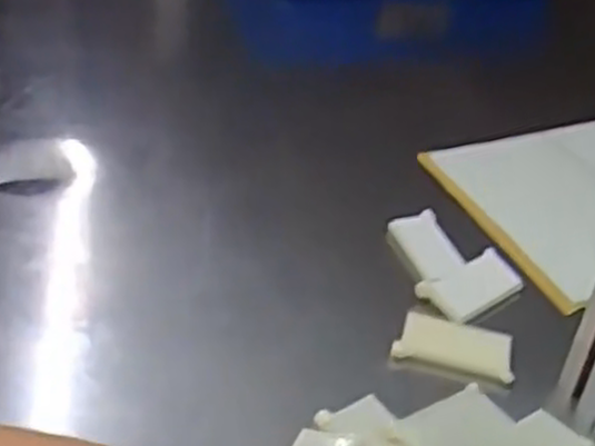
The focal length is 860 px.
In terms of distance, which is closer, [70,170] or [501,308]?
[501,308]

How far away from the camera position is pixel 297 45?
1.130m

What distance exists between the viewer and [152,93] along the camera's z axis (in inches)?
51.88

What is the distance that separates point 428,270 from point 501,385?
102 millimetres

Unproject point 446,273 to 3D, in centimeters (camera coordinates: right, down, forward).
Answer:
(10.5, 3.5, 60.4)

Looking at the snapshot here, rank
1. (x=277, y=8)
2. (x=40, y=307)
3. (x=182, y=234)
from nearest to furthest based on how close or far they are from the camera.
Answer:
(x=40, y=307) → (x=182, y=234) → (x=277, y=8)

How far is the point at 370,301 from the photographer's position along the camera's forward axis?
569mm

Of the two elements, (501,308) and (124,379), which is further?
(501,308)

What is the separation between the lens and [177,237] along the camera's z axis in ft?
2.034

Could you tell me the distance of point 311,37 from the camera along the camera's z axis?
3.626 feet

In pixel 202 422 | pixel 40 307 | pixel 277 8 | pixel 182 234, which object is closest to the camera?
pixel 202 422

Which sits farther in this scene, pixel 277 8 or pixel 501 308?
pixel 277 8

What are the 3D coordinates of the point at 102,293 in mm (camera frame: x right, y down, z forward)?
(-128, 46, 573)

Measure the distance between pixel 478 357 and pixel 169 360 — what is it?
19.4cm

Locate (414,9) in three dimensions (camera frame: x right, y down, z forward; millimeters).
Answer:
(143, -262, 1037)

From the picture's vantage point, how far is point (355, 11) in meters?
1.044

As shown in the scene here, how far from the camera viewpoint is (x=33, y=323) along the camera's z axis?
549mm

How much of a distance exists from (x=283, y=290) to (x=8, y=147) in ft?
0.885

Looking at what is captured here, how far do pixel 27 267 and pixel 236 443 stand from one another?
20.4cm

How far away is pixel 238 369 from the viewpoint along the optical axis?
0.513 meters

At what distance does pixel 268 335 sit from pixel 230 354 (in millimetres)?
26

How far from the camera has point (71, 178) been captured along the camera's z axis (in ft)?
2.144

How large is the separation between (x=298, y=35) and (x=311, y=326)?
64.6 cm
